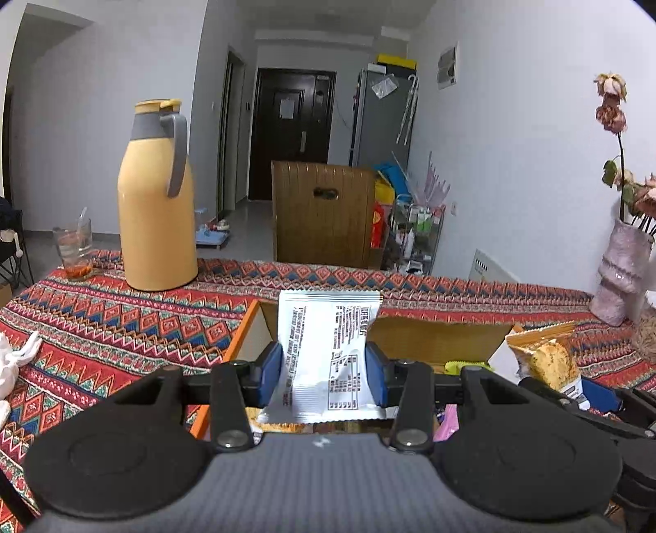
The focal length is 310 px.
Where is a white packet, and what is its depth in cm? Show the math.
Position in the image: (322, 326)
Edge pixels: (321, 291), (321, 422)
Apparent span = 422 - 291 = 131 px
True span ~ 6.4 cm
Distance = focal length * true span / apparent span = 310 * 6.4 / 131 = 15.1 cm
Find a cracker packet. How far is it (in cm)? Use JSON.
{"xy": [543, 354], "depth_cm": 15.6}
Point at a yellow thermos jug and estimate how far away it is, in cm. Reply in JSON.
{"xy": [156, 180], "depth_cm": 38.8}
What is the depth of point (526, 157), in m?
1.03
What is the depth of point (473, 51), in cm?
134.3
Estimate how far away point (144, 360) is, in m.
0.31
